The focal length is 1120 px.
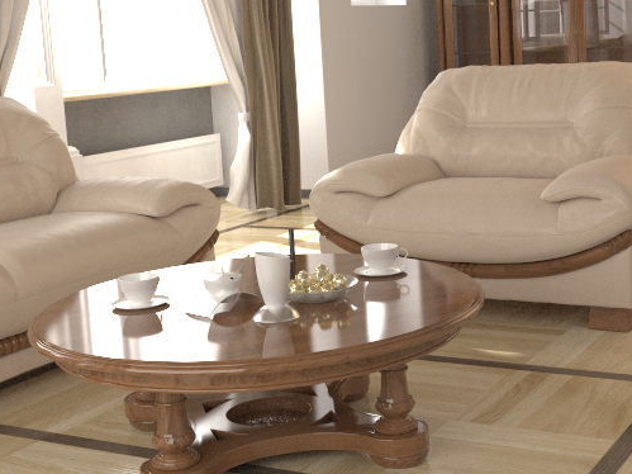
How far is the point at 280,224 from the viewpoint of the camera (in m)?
6.46

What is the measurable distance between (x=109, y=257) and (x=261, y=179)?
10.1ft

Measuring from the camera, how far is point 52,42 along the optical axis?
5941mm

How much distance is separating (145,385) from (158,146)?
467cm

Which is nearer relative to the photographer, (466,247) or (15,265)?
(15,265)

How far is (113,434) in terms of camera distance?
10.5 ft

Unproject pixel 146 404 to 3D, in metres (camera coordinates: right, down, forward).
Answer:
(-0.46, 0.46, 3.17)

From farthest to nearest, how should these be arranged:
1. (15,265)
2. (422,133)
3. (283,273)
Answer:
(422,133) > (15,265) > (283,273)

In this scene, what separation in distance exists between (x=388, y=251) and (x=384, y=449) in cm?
60

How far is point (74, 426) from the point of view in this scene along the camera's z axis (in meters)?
3.29

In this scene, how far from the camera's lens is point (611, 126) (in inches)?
167

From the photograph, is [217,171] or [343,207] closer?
[343,207]

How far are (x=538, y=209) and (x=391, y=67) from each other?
4.23 meters

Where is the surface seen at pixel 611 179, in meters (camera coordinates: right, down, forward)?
(1.01, -0.20, 3.76)

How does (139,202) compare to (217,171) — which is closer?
(139,202)

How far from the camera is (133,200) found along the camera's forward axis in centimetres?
414

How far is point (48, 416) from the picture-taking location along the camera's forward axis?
340 cm

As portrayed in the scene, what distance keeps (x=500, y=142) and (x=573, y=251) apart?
2.53 feet

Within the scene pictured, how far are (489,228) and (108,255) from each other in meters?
1.32

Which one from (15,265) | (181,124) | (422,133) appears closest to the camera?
(15,265)

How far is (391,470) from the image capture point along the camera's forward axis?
9.13 ft

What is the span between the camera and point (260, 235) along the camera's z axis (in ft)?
20.3

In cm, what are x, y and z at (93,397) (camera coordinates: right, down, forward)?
(-68, 49, 355)
